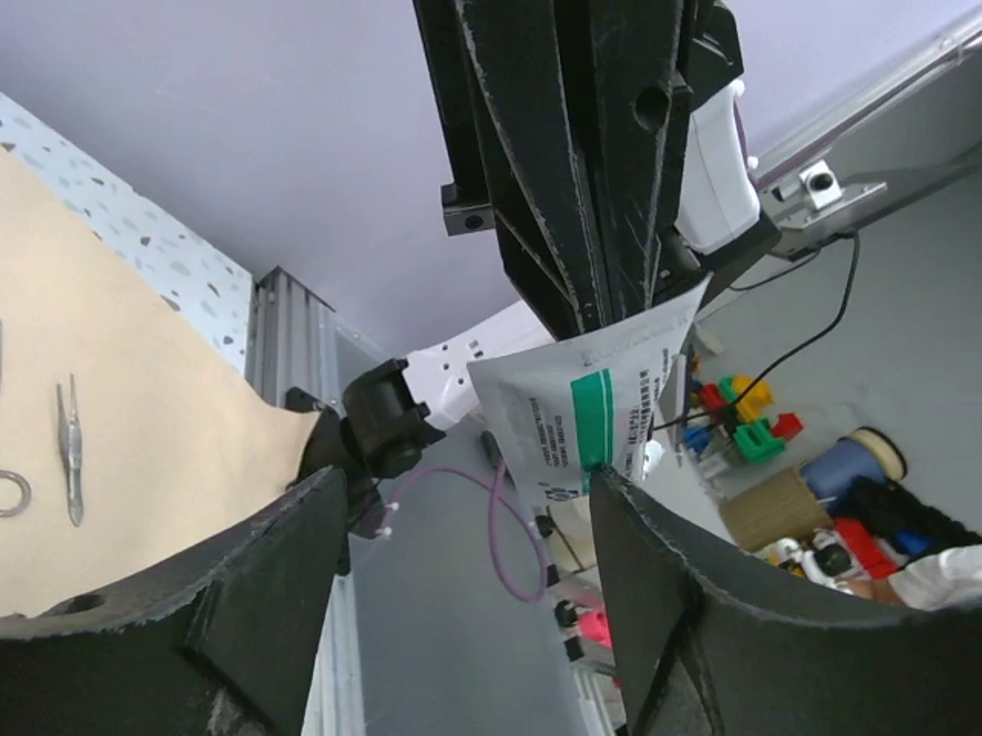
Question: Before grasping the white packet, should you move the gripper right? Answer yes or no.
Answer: Yes

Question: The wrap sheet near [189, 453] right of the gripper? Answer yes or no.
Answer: No

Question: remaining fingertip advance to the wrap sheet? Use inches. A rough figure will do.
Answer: Approx. 7 inches

